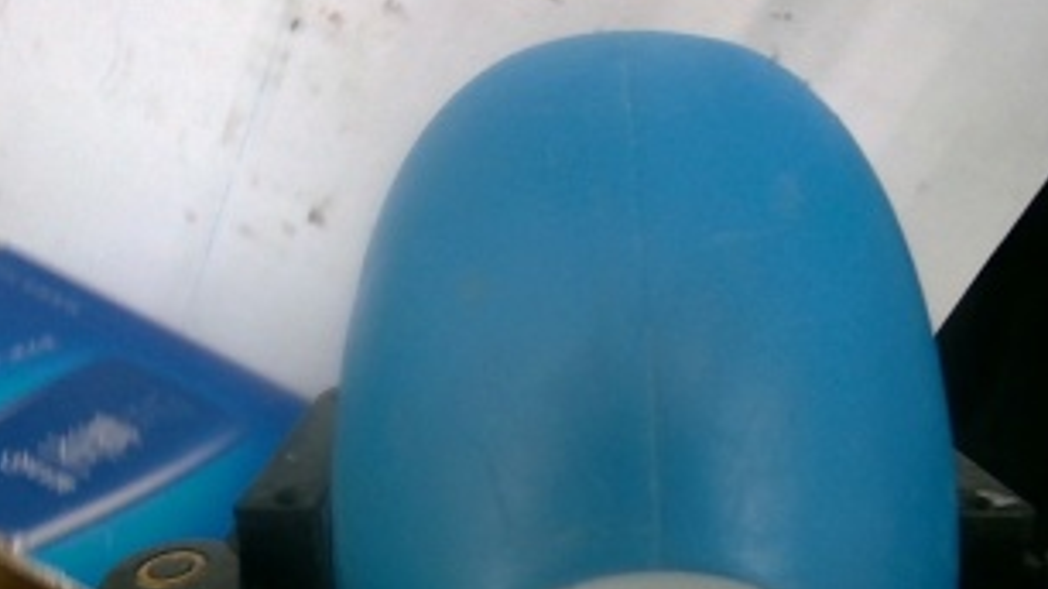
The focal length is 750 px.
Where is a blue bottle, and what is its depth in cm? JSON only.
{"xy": [642, 494], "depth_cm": 6.5}
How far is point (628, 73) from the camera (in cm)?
7.9
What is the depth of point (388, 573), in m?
0.071
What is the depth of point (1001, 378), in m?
0.434
